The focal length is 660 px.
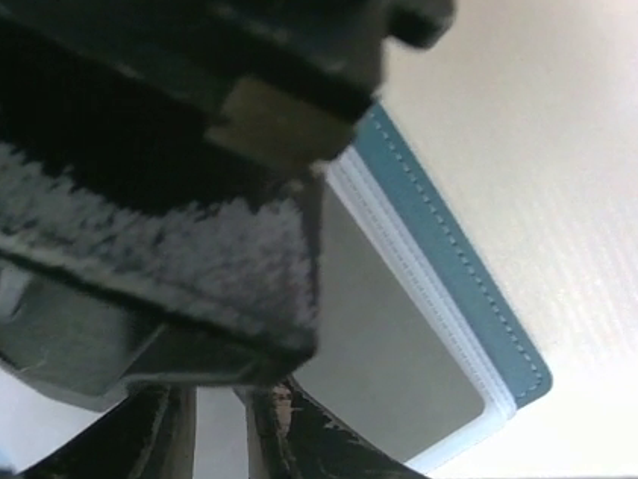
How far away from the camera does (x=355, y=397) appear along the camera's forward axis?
152mm

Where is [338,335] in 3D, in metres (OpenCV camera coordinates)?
(0.004, 0.022, 0.150)

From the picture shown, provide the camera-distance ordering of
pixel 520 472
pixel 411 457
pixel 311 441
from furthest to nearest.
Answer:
pixel 520 472
pixel 411 457
pixel 311 441

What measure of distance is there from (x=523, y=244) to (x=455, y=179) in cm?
2.4

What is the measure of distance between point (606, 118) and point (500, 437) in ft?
0.274

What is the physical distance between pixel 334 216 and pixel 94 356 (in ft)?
0.239

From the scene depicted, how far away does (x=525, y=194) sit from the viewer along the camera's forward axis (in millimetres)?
169

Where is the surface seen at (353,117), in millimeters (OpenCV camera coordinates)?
(2, -8, 42)

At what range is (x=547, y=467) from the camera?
0.177 meters

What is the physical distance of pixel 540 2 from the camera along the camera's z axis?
0.166 meters

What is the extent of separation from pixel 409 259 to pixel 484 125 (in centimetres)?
4.0

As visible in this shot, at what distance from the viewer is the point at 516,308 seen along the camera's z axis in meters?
0.171

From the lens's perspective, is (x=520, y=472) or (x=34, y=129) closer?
(x=34, y=129)

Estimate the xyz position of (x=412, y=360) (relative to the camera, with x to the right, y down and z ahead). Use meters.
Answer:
(0.021, 0.028, 0.153)

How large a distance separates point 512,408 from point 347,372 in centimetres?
4.0

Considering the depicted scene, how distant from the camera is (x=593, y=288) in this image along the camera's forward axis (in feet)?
0.572

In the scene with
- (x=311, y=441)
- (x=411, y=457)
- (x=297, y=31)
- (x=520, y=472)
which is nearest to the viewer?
(x=297, y=31)

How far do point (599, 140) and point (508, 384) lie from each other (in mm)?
64

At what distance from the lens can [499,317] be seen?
16.3cm

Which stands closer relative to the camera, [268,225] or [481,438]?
[268,225]

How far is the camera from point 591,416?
177 mm

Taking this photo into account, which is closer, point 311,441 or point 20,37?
point 20,37

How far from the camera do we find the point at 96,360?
88 mm
